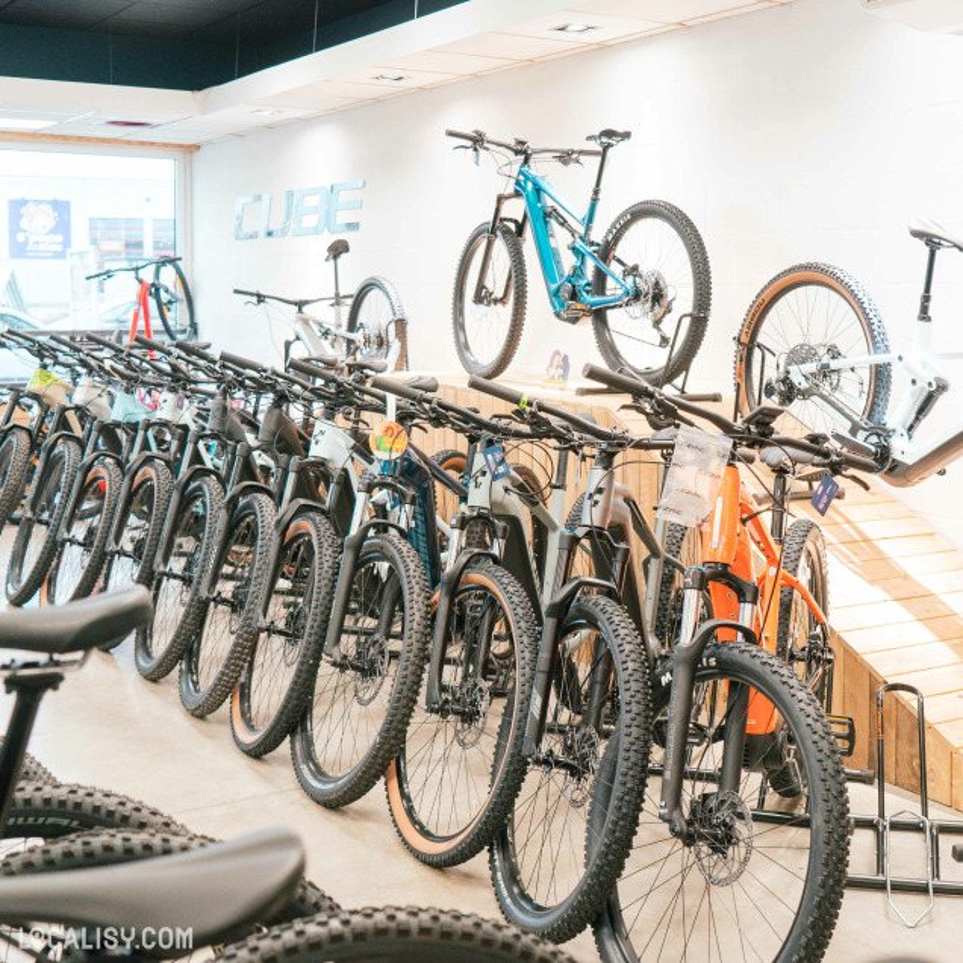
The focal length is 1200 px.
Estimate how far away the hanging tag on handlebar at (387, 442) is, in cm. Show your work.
Edges: (389, 421), (389, 460)
Real size ≈ 11.0 cm
Apparent size = 460 - 421 = 39 px
Depth = focal length · real size / apparent size = 1200 · 11.0 / 39 = 338.5 cm
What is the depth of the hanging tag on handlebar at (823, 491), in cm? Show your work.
Edges: (833, 477), (816, 511)
Real size ≈ 9.3 cm
Apparent size = √((833 - 816)² + (511 - 477)²) = 38 px
Depth = focal length · real size / apparent size = 1200 · 9.3 / 38 = 293.7 cm
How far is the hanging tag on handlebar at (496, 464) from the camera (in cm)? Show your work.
Edges: (491, 444), (502, 478)
Real size ≈ 8.7 cm
Apparent size = √((502 - 491)² + (478 - 444)²) = 36 px
Depth = focal length · real size / apparent size = 1200 · 8.7 / 36 = 290.0 cm
